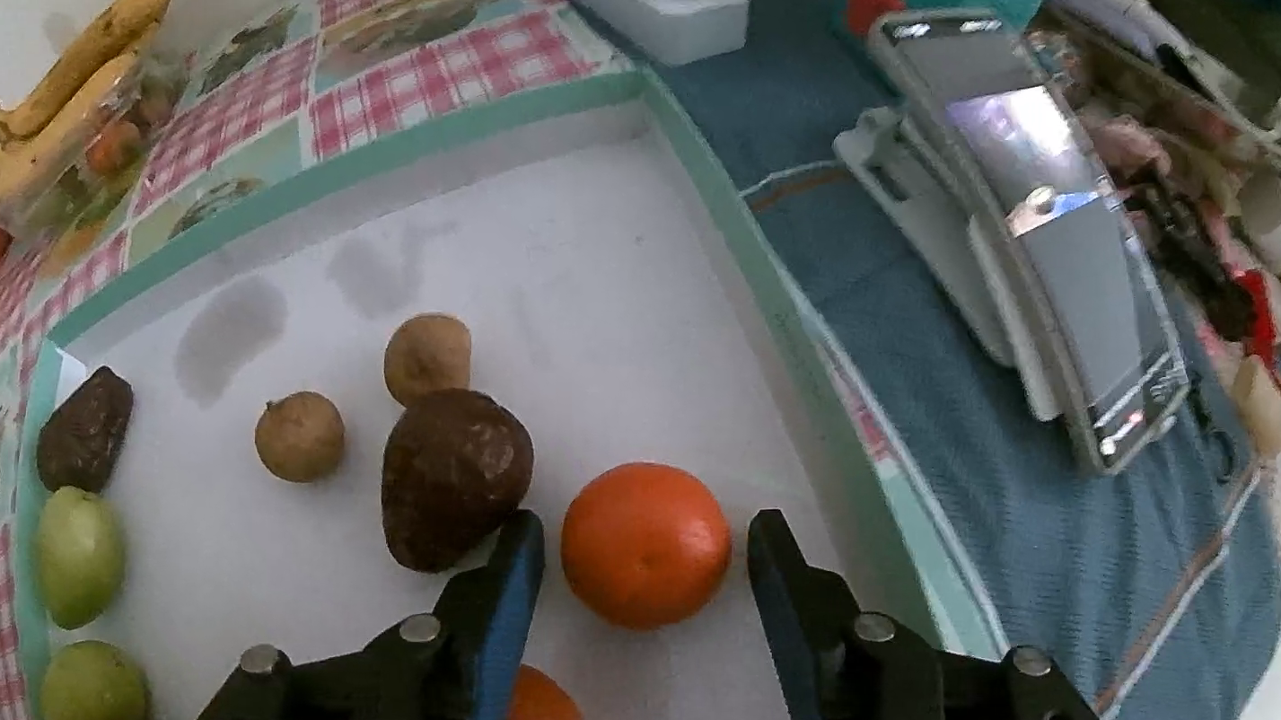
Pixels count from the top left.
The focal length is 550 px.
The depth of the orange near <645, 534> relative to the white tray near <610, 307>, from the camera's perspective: closer.
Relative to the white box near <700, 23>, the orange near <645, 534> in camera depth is closer.
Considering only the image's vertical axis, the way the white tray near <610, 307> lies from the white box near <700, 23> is down.
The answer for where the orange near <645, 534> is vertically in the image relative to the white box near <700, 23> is down.
